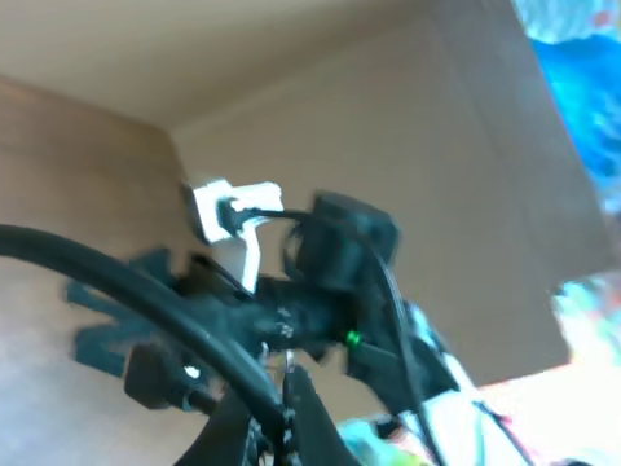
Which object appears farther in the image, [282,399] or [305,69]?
[305,69]

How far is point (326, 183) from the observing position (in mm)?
945

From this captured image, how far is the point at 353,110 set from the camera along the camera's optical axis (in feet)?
3.029

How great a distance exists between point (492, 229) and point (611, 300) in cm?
171.3

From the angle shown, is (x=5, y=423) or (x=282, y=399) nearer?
(x=282, y=399)

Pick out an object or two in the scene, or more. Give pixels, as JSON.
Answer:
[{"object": "cord", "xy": [184, 329]}]

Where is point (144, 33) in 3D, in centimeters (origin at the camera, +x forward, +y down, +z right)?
(59.3, -29.3, -24.4)

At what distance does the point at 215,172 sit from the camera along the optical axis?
0.987m

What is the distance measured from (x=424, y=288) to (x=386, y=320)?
0.643 metres

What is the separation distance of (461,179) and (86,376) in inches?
30.35

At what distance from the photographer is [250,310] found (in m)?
0.271

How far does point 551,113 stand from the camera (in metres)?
0.859

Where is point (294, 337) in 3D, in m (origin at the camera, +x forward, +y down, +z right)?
(0.300, 0.075, -0.012)

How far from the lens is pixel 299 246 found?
0.317 meters

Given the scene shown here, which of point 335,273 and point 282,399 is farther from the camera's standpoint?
point 335,273

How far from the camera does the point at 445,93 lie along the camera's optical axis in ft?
2.927

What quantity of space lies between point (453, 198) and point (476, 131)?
0.143 meters

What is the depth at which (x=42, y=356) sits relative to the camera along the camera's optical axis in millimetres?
458
